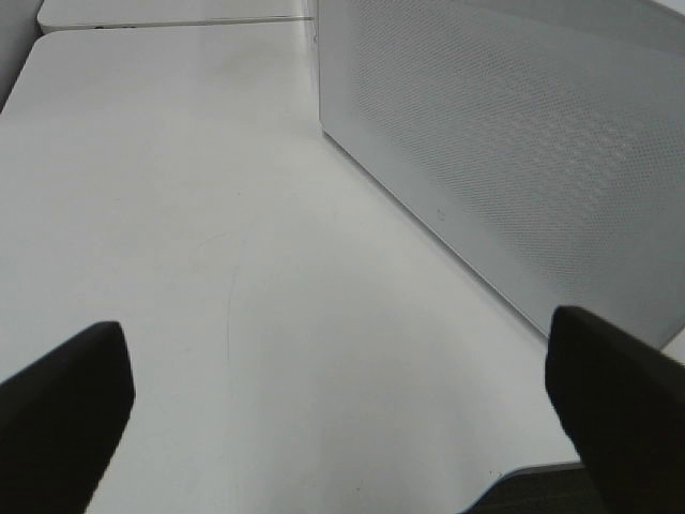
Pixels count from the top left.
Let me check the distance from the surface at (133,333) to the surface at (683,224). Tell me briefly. About 362 mm.
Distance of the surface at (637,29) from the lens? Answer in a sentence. Its depth is about 237 mm.
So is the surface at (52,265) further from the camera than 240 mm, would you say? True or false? True.
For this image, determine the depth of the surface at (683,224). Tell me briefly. 260 mm.
